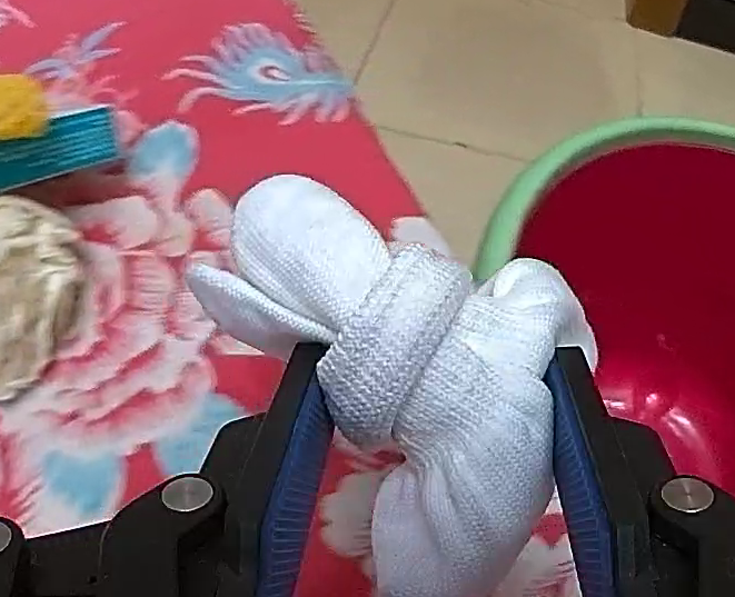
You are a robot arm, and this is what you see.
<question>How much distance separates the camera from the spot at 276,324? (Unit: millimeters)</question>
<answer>~116 millimeters</answer>
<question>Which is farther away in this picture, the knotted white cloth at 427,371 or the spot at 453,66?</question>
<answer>the spot at 453,66</answer>
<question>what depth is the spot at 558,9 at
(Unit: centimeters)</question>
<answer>~129.2 centimeters</answer>
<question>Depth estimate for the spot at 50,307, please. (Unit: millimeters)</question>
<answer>~206 millimeters</answer>
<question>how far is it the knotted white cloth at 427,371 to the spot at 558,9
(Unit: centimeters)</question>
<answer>~138.4 centimeters</answer>
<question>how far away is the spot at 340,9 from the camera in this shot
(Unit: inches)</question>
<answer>~49.2 inches</answer>
